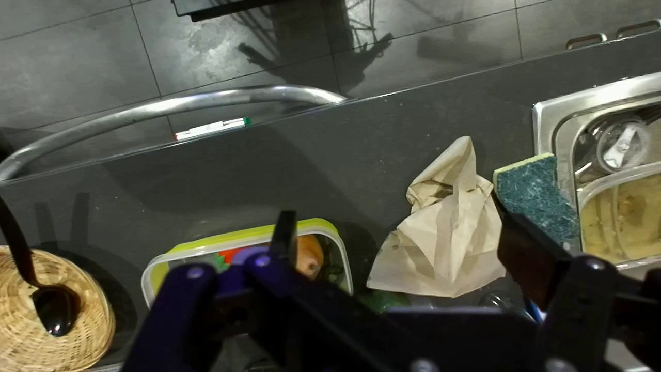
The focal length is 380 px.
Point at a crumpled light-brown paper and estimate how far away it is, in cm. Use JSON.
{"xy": [444, 243], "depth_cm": 41.2}
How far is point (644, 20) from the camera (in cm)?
123.1
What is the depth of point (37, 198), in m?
0.48
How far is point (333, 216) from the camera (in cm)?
48.0
